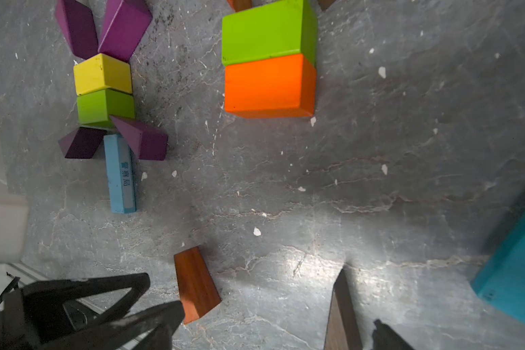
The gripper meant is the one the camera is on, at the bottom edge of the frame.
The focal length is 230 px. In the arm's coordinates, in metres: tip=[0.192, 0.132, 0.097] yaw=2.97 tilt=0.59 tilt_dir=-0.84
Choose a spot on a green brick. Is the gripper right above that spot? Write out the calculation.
Green brick: pixel (268, 31)
Spot straight below the gripper: (332, 262)
Offset right in the picture: about -0.036 m
Offset up in the picture: about 0.146 m
Picture right, in the arm's axes = (cos(yaw), sin(yaw)) = (cos(2.97), sin(2.97)) = (-0.985, 0.171)
Picture up, in the arm's axes = (-sin(yaw), cos(yaw)) = (-0.171, -0.985)
Move = offset right * picture right + offset up * picture up = -0.036 * (-0.985, 0.171) + 0.146 * (-0.171, -0.985) = (0.010, -0.150) m
New position = tip + move = (0.192, 0.132) + (0.010, -0.150) = (0.202, -0.018) m
Distance to move = sqrt(0.010^2 + (-0.150)^2) = 0.150 m
Lined up (within 0.02 m)? 0.150 >= 0.02, so no
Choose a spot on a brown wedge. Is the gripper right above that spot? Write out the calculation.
Brown wedge: pixel (341, 338)
Spot straight below the gripper: (332, 262)
Offset right in the picture: about 0.014 m
Offset up in the picture: about -0.035 m
Picture right, in the arm's axes = (cos(yaw), sin(yaw)) = (cos(2.97), sin(2.97)) = (-0.985, 0.171)
Picture up, in the arm's axes = (-sin(yaw), cos(yaw)) = (-0.171, -0.985)
Move = offset right * picture right + offset up * picture up = 0.014 * (-0.985, 0.171) + (-0.035) * (-0.171, -0.985) = (-0.008, 0.037) m
New position = tip + move = (0.192, 0.132) + (-0.008, 0.037) = (0.184, 0.169) m
Distance to move = sqrt((-0.008)^2 + 0.037^2) = 0.038 m
Lined up (within 0.02 m)? 0.038 >= 0.02, so no
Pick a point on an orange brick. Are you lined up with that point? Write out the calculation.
Orange brick: pixel (268, 86)
Spot straight below the gripper: (332, 262)
Offset right in the picture: about -0.037 m
Offset up in the picture: about 0.115 m
Picture right, in the arm's axes = (cos(yaw), sin(yaw)) = (cos(2.97), sin(2.97)) = (-0.985, 0.171)
Picture up, in the arm's axes = (-sin(yaw), cos(yaw)) = (-0.171, -0.985)
Move = offset right * picture right + offset up * picture up = -0.037 * (-0.985, 0.171) + 0.115 * (-0.171, -0.985) = (0.017, -0.120) m
New position = tip + move = (0.192, 0.132) + (0.017, -0.120) = (0.209, 0.012) m
Distance to move = sqrt(0.017^2 + (-0.120)^2) = 0.121 m
Lined up (within 0.02 m)? 0.121 >= 0.02, so no
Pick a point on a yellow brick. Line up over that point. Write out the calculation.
Yellow brick: pixel (102, 73)
Spot straight below the gripper: (332, 262)
Offset right in the picture: about -0.229 m
Offset up in the picture: about 0.156 m
Picture right, in the arm's axes = (cos(yaw), sin(yaw)) = (cos(2.97), sin(2.97)) = (-0.985, 0.171)
Picture up, in the arm's axes = (-sin(yaw), cos(yaw)) = (-0.171, -0.985)
Move = offset right * picture right + offset up * picture up = -0.229 * (-0.985, 0.171) + 0.156 * (-0.171, -0.985) = (0.199, -0.193) m
New position = tip + move = (0.192, 0.132) + (0.199, -0.193) = (0.391, -0.061) m
Distance to move = sqrt(0.199^2 + (-0.193)^2) = 0.277 m
Lined up already (within 0.02 m)? 0.277 >= 0.02, so no
